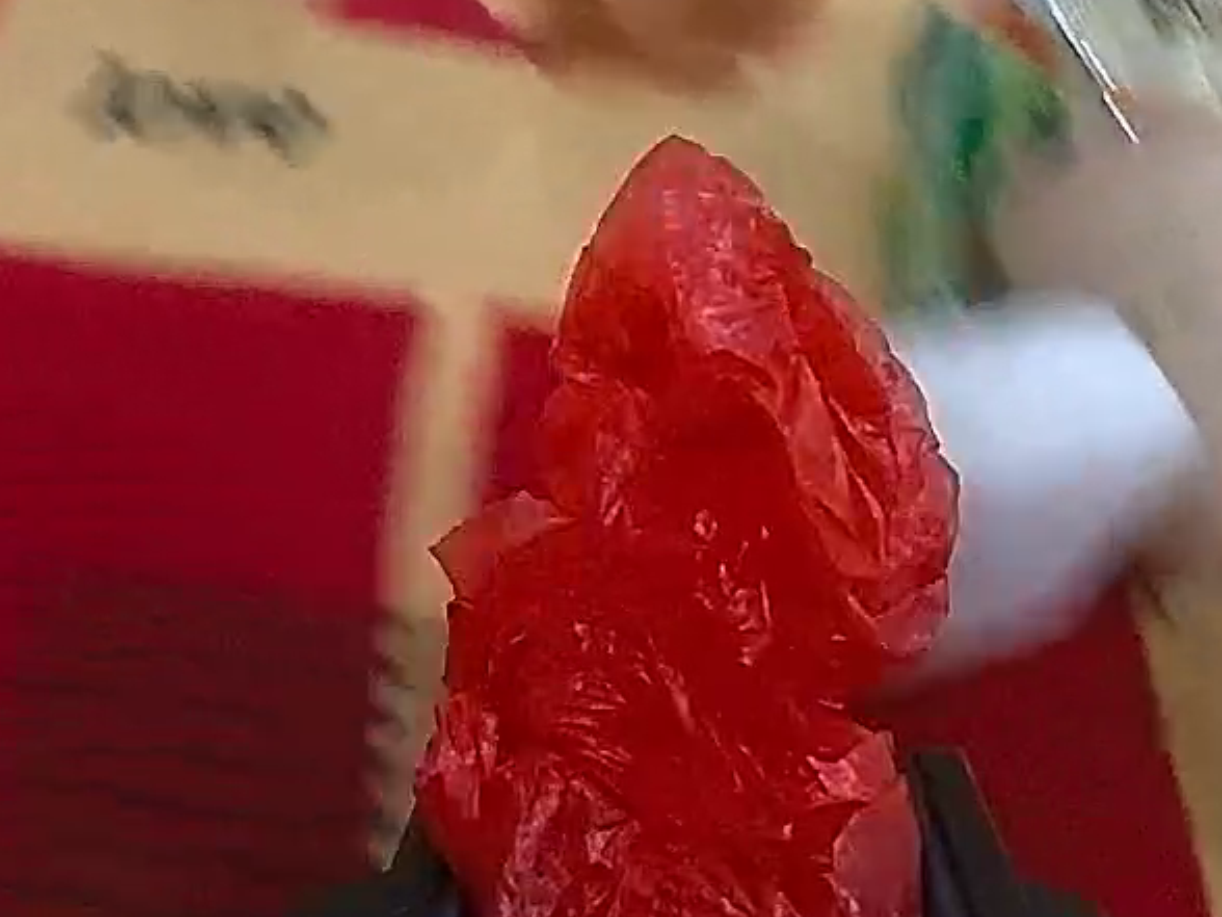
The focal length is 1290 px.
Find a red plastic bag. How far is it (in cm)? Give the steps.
Position in the image: (663, 805)
Edge pixels: (455, 870), (916, 894)
Size in pixels = √((916 - 455)² + (894 - 870)²) = 462 px
Real size ≈ 3.6 cm
Distance = focal length · real size / size in pixels = 1290 · 3.6 / 462 = 10.1 cm
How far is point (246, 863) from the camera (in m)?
0.169
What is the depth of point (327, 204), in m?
0.252
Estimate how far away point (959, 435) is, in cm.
17.7
